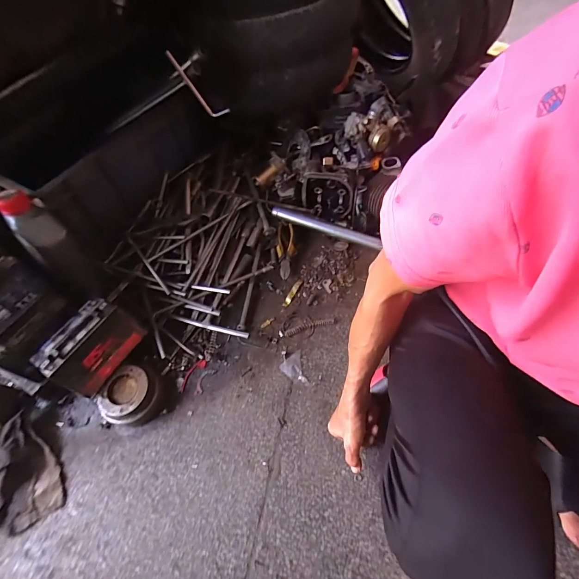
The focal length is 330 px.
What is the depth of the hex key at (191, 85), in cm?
63.4
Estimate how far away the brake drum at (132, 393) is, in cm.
59.8
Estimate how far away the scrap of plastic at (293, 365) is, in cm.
63.2
